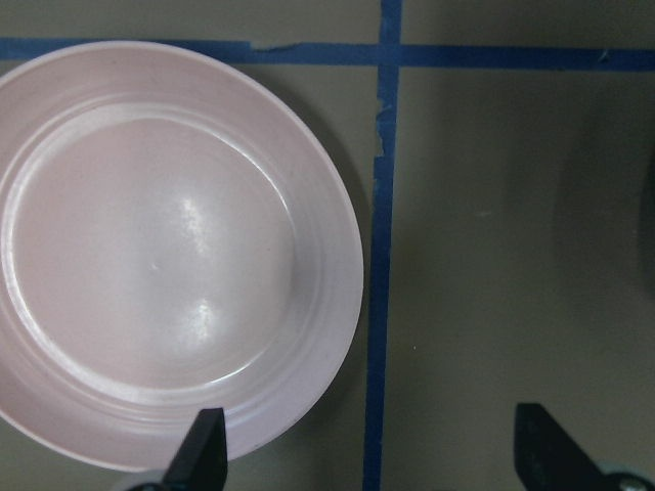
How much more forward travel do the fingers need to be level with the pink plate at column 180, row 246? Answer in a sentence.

The approach-axis offset between the TCP and the pink plate at column 180, row 246 is 8.1 centimetres.

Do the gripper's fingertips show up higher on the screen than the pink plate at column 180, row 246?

No.

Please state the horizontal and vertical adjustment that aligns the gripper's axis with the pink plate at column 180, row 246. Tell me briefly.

It's 8.7 centimetres to the left and 4.9 centimetres up.

